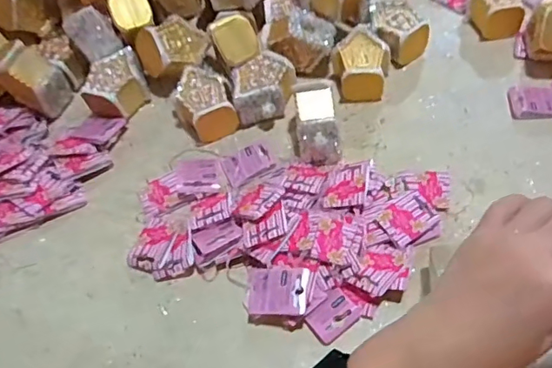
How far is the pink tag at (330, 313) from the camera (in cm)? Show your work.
Endpoints: (350, 299), (314, 335)
True size ≈ 5.0 cm
Apparent size = √((350 − 314)² + (335 − 299)²) = 51 px
Focal length ≈ 490 px
Depth = focal length × true size ÷ apparent size = 490 × 5.0 ÷ 51 = 48.0 cm
